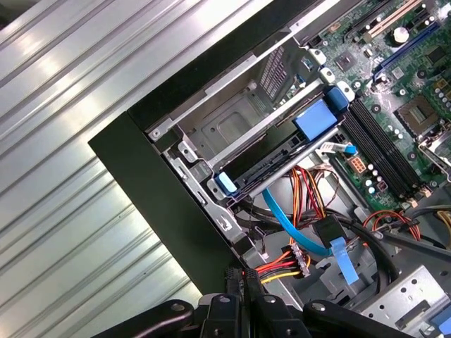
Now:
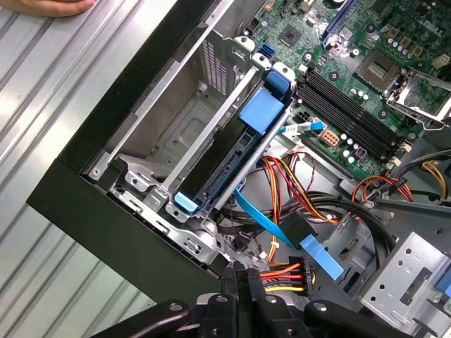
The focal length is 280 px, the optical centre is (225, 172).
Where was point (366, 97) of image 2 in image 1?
[400, 136]
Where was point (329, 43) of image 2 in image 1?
[380, 77]
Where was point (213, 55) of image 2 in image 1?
[279, 59]
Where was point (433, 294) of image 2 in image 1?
[425, 326]
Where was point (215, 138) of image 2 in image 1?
[267, 133]
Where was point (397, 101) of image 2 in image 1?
[429, 148]
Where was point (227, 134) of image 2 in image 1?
[279, 133]
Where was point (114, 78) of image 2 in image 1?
[172, 55]
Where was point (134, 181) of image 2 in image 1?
[186, 151]
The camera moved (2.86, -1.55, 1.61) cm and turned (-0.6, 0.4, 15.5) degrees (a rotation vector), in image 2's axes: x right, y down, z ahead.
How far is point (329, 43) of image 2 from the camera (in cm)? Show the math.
Same point in image 1: (380, 77)
Lens distortion: small
Without the rotation = (380, 77) rotated by (0.6, -0.4, -15.5) degrees = (347, 36)
Shift in x = 347 - 329 = 18 px
Pixels from centre = 347 - 225 = 122 px
Depth = (focal length · move right - pixels from centre · move ahead) / shift = (280 · 2.86 - 122 · 1.61) / 18 = (800.8 - 196.42) / 18 = 604.38 / 18 = 33.6 cm
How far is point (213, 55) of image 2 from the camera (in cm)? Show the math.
Same point in image 1: (279, 59)
Lens distortion: small
Without the rotation = (279, 59) rotated by (0.6, -0.4, -15.5) degrees = (245, 46)
Shift in x = 245 - 213 = 32 px
Pixels from centre = 245 - 225 = 20 px
Depth = (focal length · move right - pixels from centre · move ahead) / shift = (280 · 2.86 - 20 · 1.61) / 32 = (800.8 - 32.2) / 32 = 768.6 / 32 = 24.0 cm
